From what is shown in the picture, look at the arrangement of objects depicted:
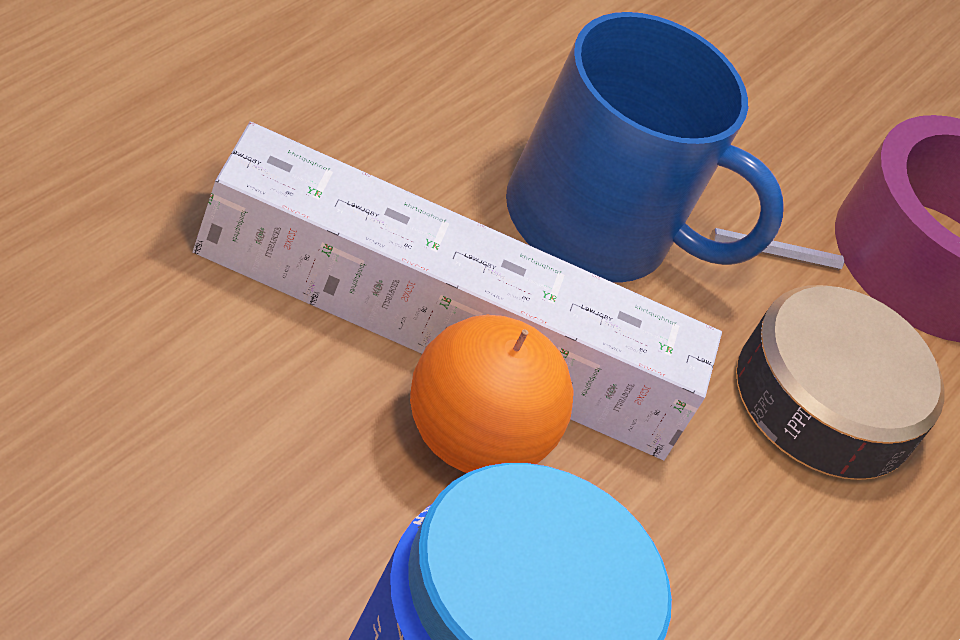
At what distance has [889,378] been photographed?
2.715 ft

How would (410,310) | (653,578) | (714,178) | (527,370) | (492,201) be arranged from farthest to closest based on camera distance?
1. (714,178)
2. (492,201)
3. (410,310)
4. (527,370)
5. (653,578)

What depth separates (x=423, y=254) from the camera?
30.44 inches

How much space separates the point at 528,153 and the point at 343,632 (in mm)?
250

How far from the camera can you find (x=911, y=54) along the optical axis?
105.3 centimetres

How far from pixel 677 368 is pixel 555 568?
7.98 inches

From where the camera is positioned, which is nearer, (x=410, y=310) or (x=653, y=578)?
(x=653, y=578)

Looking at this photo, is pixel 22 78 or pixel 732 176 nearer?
pixel 22 78

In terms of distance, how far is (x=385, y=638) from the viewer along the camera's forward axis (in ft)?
1.946

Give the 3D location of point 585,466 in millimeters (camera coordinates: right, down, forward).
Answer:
(42, 59, 788)

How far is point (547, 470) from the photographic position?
0.615 m

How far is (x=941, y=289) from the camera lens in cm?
88.9

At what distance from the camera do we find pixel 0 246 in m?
0.765

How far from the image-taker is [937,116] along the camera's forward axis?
93.9 cm

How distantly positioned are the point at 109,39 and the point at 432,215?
18.0 cm

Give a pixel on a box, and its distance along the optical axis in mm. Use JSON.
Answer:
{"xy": [449, 279], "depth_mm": 769}

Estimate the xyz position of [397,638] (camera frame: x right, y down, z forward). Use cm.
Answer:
(-2.5, 9.5, 58.6)

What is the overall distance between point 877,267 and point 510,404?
0.830 feet
